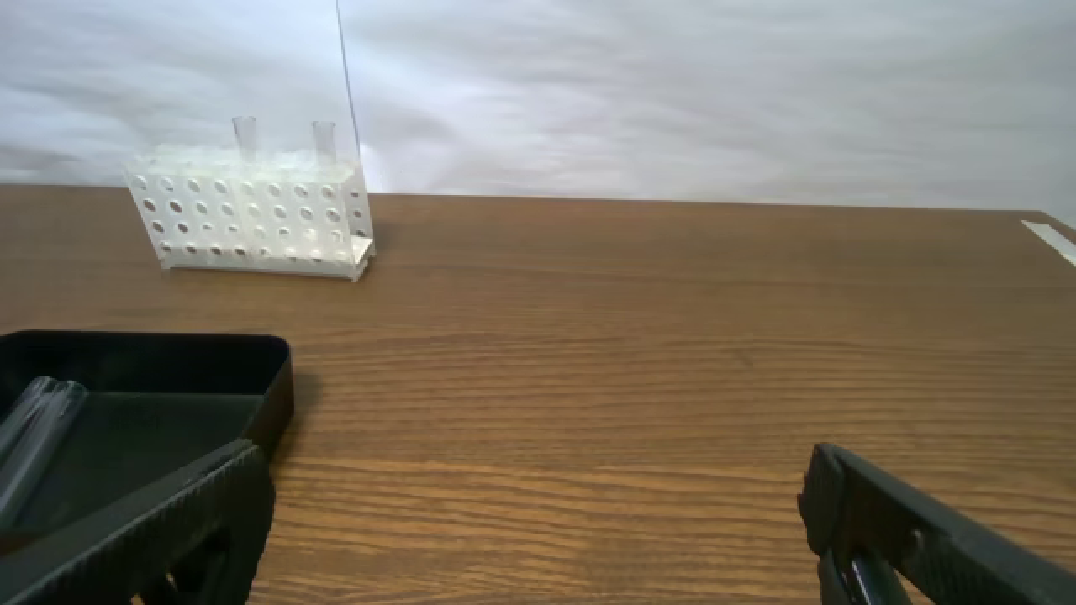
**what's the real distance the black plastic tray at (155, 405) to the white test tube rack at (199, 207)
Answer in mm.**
Somewhere around 184 mm.

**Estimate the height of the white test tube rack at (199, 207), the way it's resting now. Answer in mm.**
It's 91 mm tall.

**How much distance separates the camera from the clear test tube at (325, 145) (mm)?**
578 mm from the camera.

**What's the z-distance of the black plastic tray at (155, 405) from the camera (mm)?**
I'd estimate 337 mm.

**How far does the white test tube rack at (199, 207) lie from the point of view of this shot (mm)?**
I'd say 446 mm.

